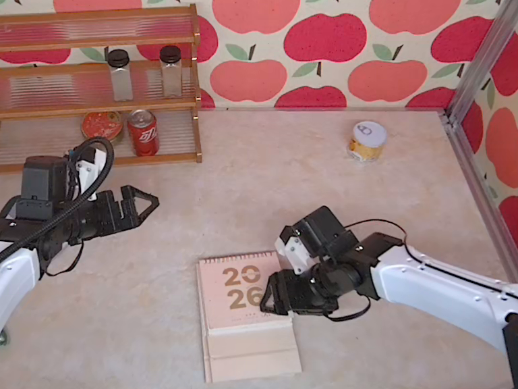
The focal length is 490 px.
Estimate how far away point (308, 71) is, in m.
1.19
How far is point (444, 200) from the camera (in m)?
1.07
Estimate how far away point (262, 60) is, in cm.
116.9
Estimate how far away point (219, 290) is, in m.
0.89
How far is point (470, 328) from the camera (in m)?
0.53
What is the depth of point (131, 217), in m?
0.73
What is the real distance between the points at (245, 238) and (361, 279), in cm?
38.1
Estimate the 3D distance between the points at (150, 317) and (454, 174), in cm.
74.9
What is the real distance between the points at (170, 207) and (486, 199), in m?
0.71
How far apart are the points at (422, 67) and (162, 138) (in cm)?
63.8
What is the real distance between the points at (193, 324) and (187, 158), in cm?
37.4
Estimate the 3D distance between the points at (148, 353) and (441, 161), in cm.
78.4
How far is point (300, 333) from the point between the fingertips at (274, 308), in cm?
6.7
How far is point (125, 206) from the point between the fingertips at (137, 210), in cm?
10.1
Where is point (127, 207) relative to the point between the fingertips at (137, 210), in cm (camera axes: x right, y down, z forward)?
-0.4, -1.5, -10.2
